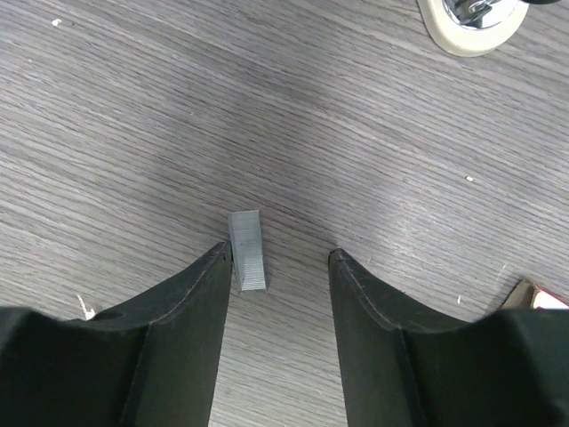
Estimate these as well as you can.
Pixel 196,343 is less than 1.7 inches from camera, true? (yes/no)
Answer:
No
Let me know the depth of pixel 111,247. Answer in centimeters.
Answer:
15.1 centimeters
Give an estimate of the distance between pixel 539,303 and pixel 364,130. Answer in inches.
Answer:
4.0 inches
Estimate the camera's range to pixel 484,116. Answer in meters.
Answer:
0.140 meters
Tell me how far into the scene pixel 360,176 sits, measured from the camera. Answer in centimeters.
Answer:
14.5 centimeters
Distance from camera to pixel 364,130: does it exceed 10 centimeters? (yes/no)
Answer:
Yes
